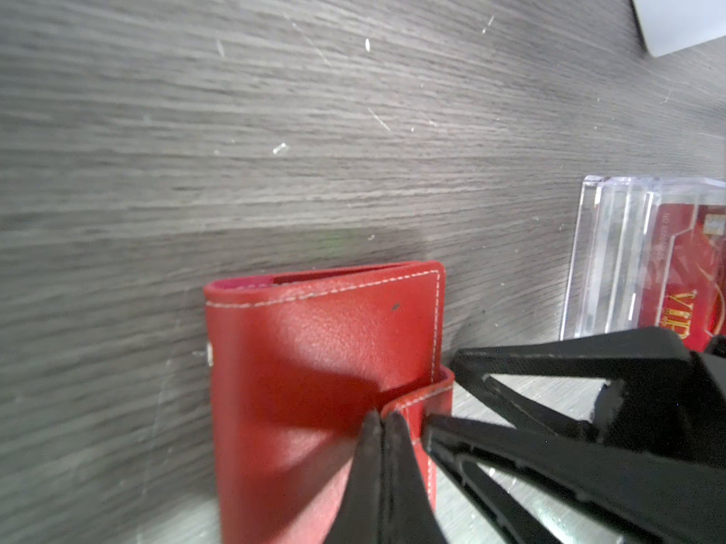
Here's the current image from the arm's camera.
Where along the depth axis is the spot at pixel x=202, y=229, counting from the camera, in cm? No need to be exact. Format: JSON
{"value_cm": 8}
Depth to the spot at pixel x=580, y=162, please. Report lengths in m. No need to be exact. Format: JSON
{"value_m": 0.16}
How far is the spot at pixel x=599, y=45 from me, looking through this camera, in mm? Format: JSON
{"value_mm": 155}
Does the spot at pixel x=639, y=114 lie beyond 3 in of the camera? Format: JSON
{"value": true}
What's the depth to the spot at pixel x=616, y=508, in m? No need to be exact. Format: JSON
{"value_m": 0.06}
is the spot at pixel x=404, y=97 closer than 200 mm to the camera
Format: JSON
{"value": true}
